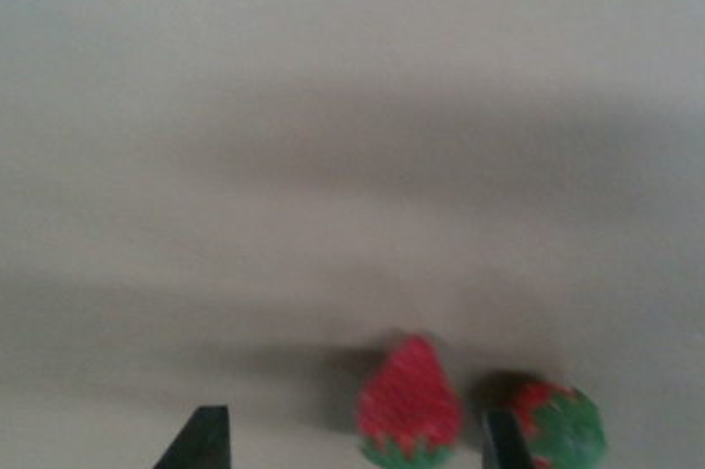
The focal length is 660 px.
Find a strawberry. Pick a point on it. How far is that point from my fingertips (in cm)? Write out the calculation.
Where the fingertips would meet: pixel (360, 439), depth ~ 16.4 cm
Strawberry: pixel (408, 408), depth ~ 19.5 cm
Forward = object depth - fingertip depth = 19.5 - 16.4 = 3.1 cm
Right of the fingertips ~ 1.2 cm
Down from the fingertips ~ 0.2 cm
Distance = sqrt(forward**2 + right**2 + down**2) = sqrt(3.1**2 + 1.2**2 + 0.2**2) = 3.3 cm
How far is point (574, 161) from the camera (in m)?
0.198
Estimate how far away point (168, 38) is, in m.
0.178
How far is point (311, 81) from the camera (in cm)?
18.4
